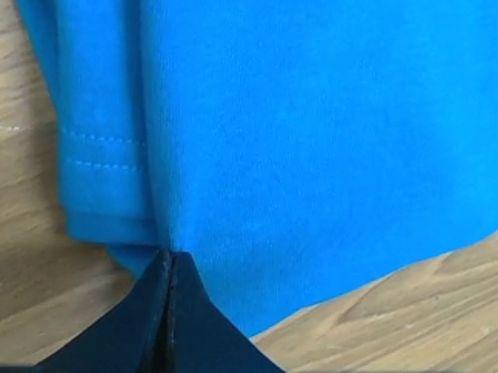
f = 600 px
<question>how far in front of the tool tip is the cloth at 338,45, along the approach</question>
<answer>About 46 mm along the axis.</answer>
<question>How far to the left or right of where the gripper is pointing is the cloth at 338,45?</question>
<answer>43 mm to the right or so.</answer>
